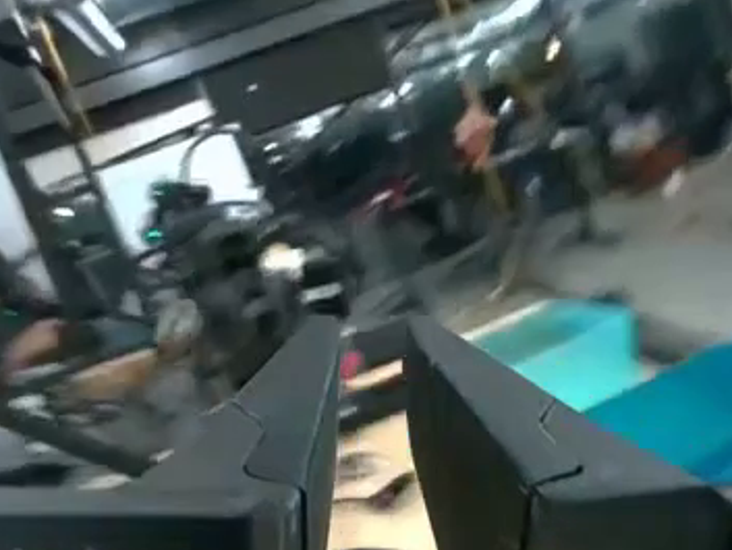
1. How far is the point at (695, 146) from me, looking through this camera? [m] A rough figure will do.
~4.18 m
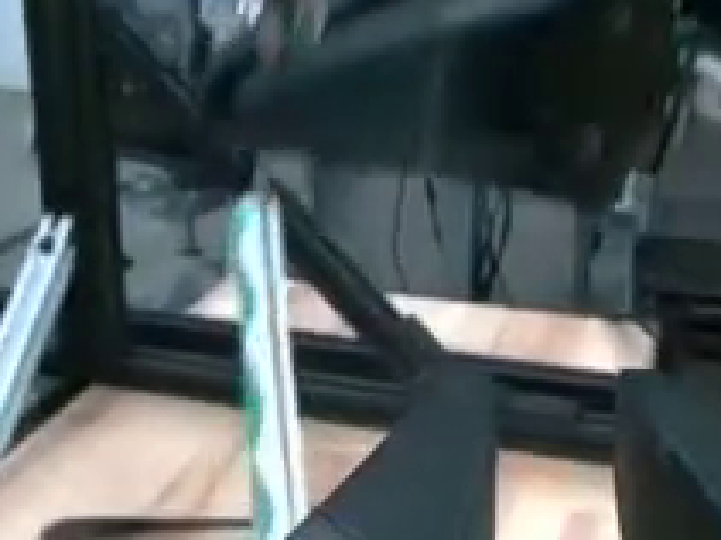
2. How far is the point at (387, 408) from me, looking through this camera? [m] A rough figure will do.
~0.64 m
